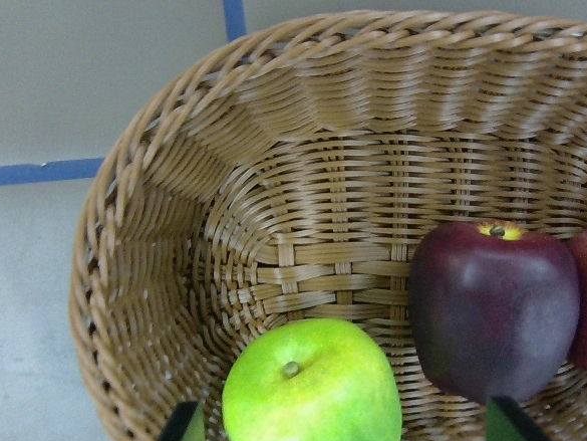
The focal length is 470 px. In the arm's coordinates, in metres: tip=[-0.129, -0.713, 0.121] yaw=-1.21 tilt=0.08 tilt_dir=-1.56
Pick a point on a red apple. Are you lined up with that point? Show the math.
Red apple: at (493, 288)
Going straight down, the gripper lands at: (327, 361)
Offset right in the image ~ 0.074 m
Offset up in the image ~ 0.029 m
Image right, in the arm's axes = (cos(yaw), sin(yaw)) = (cos(-1.21), sin(-1.21)) = (0.353, -0.936)
Image up, in the arm's axes = (-sin(yaw), cos(yaw)) = (0.936, 0.353)
Move = offset right * image right + offset up * image up = 0.074 * (0.353, -0.936) + 0.029 * (0.936, 0.353) = (0.053, -0.059) m
Goal = tip + move = (-0.129, -0.713) + (0.053, -0.059) = (-0.076, -0.772) m
Distance to move = sqrt(0.053**2 + (-0.059)**2) = 0.079 m
Lined up (within 0.02 m)? 0.079 >= 0.02, so no
